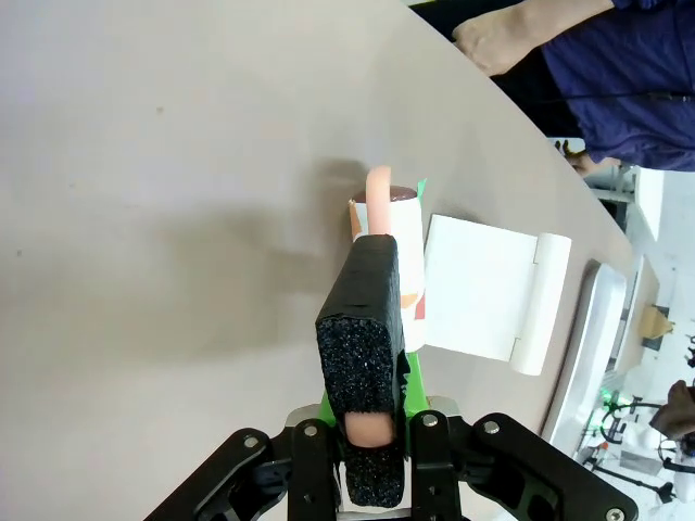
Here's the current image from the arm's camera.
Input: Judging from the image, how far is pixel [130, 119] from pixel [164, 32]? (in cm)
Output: That's roughly 4.9 cm.
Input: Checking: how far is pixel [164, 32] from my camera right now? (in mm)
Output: I'd estimate 150 mm.
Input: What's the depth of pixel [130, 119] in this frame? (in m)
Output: It's 0.153 m away.
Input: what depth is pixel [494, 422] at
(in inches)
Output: Depth: 4.0 in.
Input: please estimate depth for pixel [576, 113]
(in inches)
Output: Approximately 17.4 in.
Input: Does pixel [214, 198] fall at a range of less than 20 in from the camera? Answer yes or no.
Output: Yes
